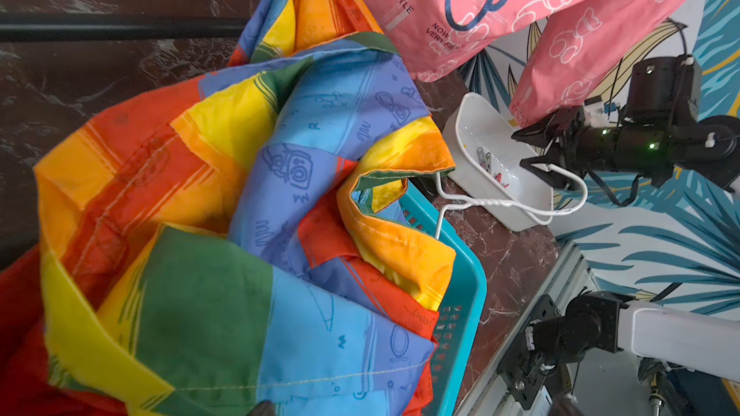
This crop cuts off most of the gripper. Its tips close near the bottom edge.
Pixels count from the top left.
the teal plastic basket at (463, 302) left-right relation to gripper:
right
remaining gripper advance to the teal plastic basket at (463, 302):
21 cm
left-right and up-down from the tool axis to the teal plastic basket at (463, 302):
right by 5 cm, down by 14 cm
